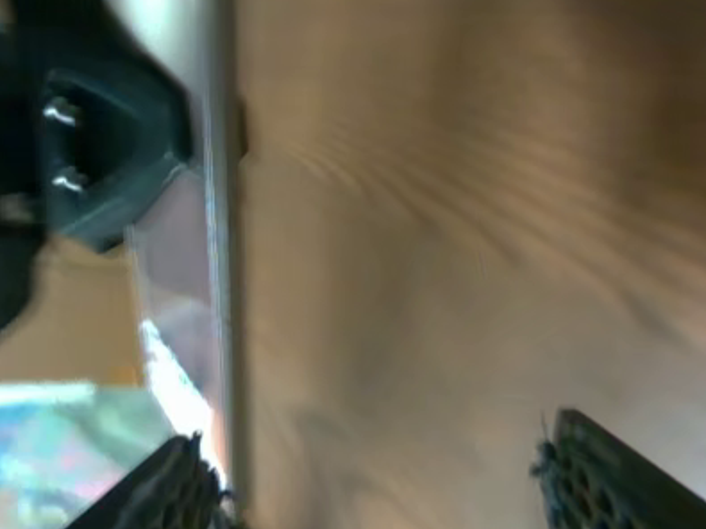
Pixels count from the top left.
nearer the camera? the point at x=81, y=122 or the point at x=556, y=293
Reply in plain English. The point at x=81, y=122 is closer to the camera.
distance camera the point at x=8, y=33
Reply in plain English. 18 centimeters from the camera.
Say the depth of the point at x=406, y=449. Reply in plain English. About 40 centimeters from the camera.
